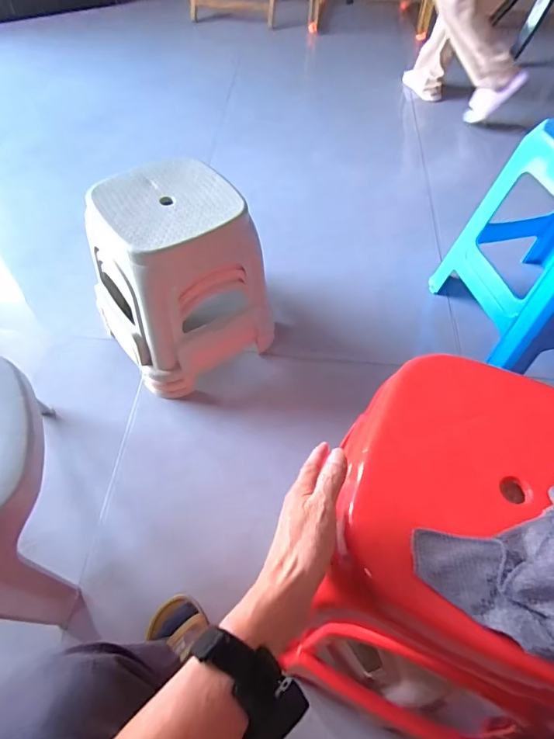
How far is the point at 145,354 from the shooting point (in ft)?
3.035

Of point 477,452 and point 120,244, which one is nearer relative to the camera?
point 477,452

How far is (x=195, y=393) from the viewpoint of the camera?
100.1cm

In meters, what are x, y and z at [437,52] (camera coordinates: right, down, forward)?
(0.586, -1.160, 1.672)

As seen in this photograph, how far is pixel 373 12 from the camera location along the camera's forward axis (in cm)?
211.6

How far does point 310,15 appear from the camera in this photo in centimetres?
204.8

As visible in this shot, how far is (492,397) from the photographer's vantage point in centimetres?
48.8

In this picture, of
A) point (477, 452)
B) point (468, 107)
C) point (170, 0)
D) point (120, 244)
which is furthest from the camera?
point (170, 0)

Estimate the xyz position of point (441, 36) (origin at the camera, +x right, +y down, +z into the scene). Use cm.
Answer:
(59.5, -120.6, 165.8)

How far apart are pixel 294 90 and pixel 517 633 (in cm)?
219.5

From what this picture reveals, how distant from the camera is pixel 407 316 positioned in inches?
82.67

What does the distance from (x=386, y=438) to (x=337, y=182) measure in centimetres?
175.7

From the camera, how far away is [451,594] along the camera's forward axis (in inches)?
14.98

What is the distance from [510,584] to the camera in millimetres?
378

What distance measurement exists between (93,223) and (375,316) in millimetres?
1520

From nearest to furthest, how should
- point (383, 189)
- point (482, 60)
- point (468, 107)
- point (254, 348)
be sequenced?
point (254, 348), point (482, 60), point (468, 107), point (383, 189)

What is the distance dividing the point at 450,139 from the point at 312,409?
1.239m

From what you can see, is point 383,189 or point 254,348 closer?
point 254,348

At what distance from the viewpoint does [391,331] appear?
211.8cm

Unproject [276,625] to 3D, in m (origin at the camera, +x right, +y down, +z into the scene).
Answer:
(0.000, 0.185, 0.331)

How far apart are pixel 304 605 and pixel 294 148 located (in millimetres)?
1959

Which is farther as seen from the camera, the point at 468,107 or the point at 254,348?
the point at 468,107

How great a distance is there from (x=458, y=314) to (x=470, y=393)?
725 mm
